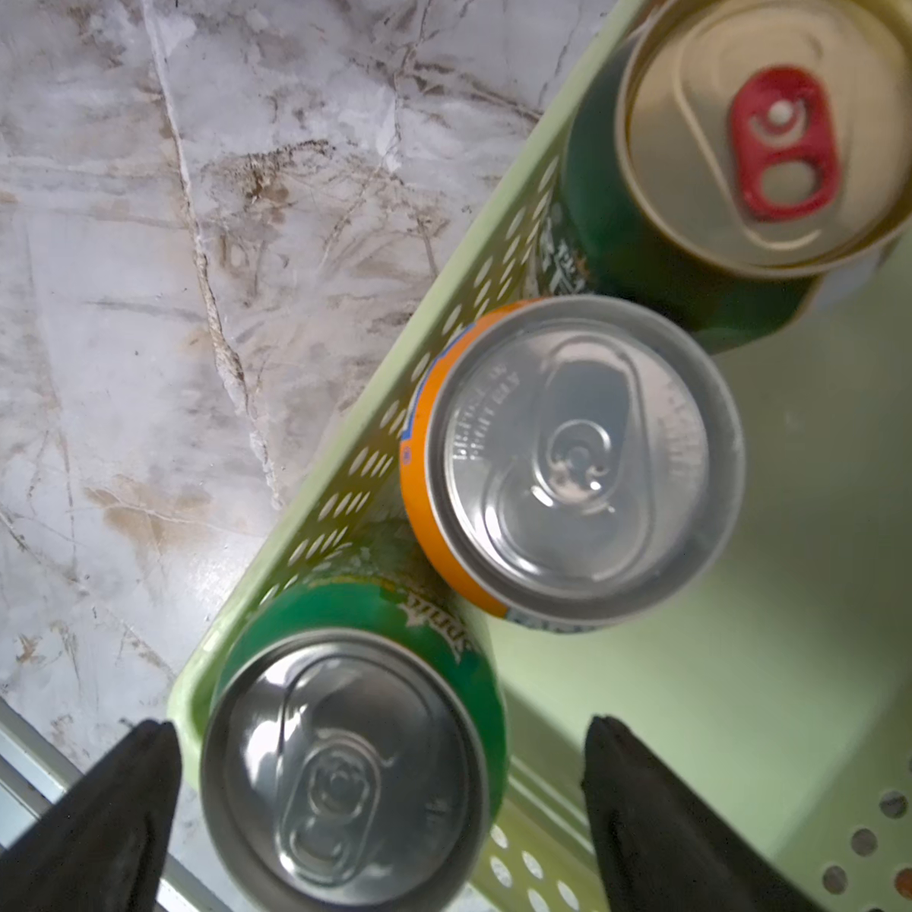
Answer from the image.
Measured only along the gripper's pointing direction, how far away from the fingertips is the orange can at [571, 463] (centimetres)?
approx. 1.9 cm

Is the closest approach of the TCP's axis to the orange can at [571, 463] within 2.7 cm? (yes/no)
no

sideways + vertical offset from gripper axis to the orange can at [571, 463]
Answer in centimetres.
right 3.3 cm, up 4.6 cm

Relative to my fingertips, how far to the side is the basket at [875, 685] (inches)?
right 7.0 in

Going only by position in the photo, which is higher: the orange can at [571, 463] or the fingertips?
the orange can at [571, 463]

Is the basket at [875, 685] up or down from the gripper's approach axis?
down

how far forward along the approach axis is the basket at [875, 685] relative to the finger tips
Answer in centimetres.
approx. 6.9 cm

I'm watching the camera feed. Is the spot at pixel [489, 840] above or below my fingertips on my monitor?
below

